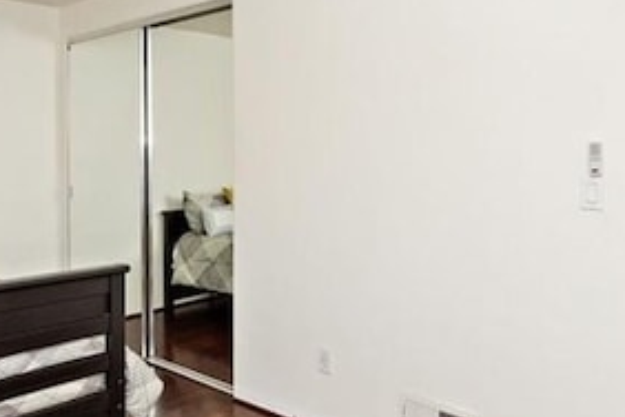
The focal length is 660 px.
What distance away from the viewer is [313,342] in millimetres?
3400

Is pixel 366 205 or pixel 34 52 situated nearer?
pixel 366 205

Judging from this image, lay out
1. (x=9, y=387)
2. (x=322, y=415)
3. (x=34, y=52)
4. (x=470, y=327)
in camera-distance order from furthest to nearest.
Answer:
(x=34, y=52) > (x=322, y=415) > (x=470, y=327) > (x=9, y=387)

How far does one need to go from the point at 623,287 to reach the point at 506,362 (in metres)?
0.54

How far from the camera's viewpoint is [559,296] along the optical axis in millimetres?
2624

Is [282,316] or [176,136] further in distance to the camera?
[176,136]

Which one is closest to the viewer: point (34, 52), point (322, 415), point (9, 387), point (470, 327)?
point (9, 387)

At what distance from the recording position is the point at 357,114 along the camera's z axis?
315cm

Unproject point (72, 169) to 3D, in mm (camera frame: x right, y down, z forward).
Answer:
(-1837, -294, 4792)

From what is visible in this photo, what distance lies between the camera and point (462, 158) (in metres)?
2.84

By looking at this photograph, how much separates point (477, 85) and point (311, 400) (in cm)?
174

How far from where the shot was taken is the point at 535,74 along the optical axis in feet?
8.61

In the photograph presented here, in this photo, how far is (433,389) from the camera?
2979mm

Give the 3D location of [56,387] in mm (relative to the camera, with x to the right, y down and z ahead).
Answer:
(-1047, 725, 2591)

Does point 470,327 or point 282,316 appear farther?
point 282,316

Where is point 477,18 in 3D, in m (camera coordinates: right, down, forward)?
(0.64, -0.77, 2.75)

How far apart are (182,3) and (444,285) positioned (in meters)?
2.24

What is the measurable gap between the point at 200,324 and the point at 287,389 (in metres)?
1.69

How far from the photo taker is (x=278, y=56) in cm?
344

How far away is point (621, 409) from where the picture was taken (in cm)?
251

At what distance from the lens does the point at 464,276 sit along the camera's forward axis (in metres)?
2.86

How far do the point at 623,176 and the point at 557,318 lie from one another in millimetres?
573

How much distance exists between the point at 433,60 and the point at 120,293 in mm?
1677
